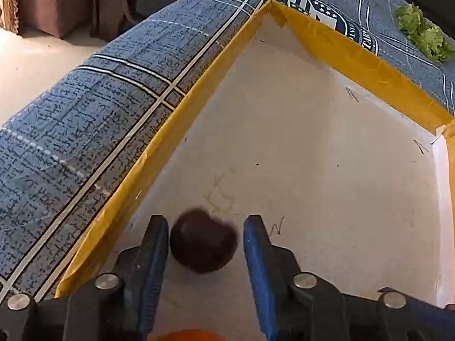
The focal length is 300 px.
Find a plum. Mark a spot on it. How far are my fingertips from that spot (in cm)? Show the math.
Where the fingertips would meet: at (206, 223), depth: about 13.1 cm
Plum: at (203, 240), depth: about 12.5 cm
Ahead = object depth - fingertip depth = 12.5 - 13.1 = -0.6 cm
Right of the fingertips: about -0.1 cm
Down from the fingertips: about 0.6 cm
Distance = sqrt(ahead^2 + right^2 + down^2) = sqrt((-0.6)^2 + (-0.1)^2 + 0.6^2) = 0.9 cm
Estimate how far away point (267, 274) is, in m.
0.084
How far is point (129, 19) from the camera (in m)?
1.156
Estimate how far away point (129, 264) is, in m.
0.094
